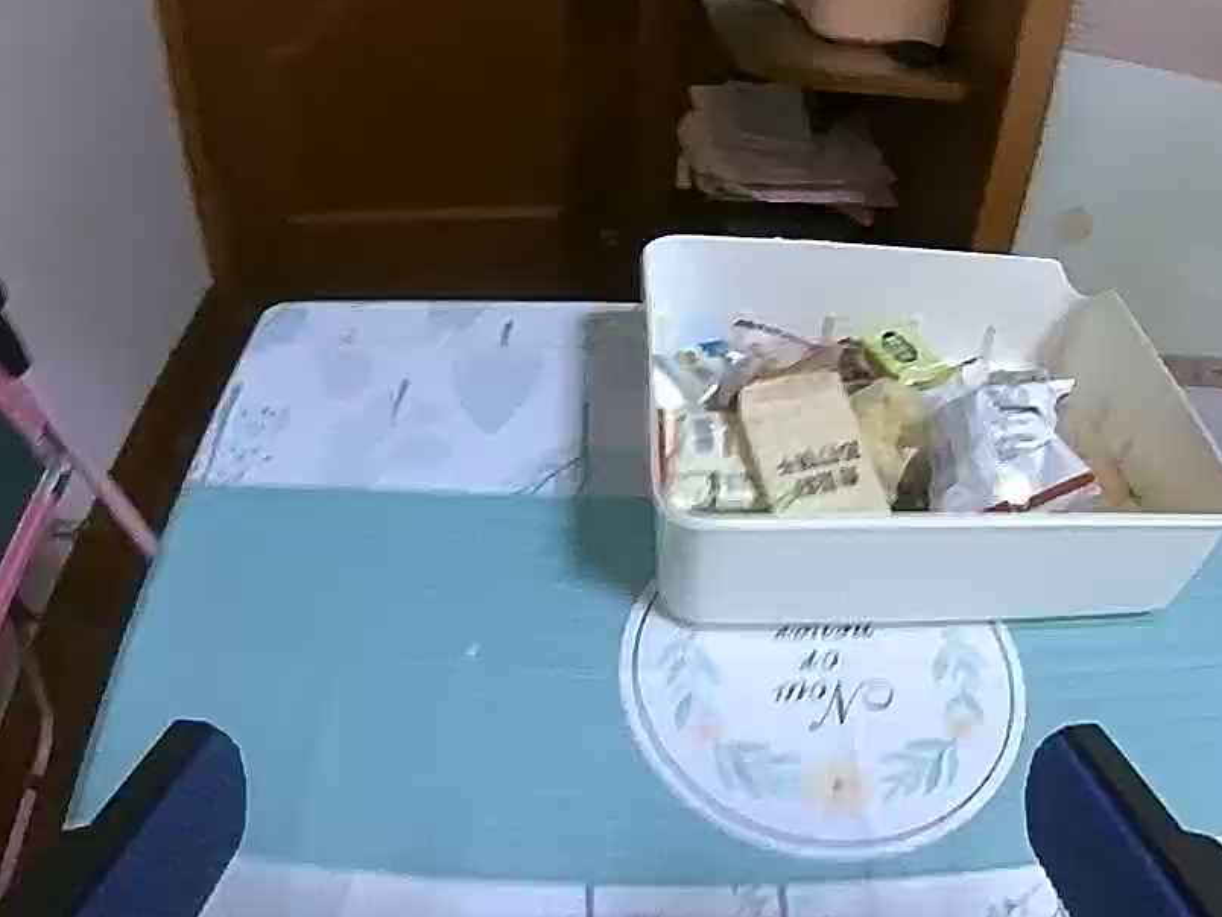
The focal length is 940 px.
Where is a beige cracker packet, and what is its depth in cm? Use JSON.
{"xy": [795, 420], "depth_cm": 48.3}
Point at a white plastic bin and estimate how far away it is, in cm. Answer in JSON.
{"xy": [1133, 428], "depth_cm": 52.9}
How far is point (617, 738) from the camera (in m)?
0.422
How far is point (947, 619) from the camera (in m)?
0.467
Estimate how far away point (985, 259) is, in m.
0.583
